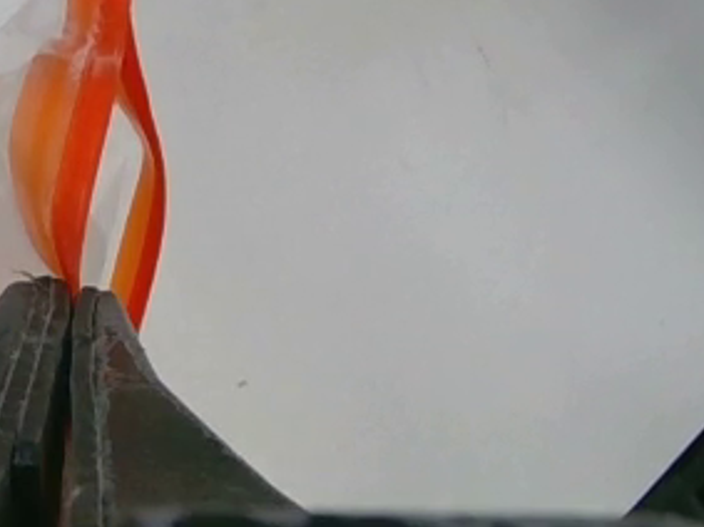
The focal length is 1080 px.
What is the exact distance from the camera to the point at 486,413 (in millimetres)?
499

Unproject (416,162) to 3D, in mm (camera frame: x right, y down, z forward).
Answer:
(28, -48, 526)

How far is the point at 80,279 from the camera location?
0.499 ft

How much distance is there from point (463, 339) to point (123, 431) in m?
0.419

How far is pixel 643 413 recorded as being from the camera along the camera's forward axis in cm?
55.9

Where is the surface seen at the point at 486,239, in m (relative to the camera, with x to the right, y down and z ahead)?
(0.060, -0.012, 0.536)

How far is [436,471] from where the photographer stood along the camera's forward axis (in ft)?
1.550

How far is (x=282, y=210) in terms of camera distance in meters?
0.468

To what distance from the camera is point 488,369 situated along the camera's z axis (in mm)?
509

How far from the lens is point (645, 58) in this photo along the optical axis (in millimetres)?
660

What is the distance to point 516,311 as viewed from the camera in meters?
0.531

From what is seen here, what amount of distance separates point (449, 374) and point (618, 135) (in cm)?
19.9

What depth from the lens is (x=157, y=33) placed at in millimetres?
458

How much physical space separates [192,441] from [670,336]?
0.525 m

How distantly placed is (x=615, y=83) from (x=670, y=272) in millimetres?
109

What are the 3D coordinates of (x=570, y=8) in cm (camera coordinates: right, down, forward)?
(11.8, -14.4, 63.6)

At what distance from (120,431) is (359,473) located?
0.364 m
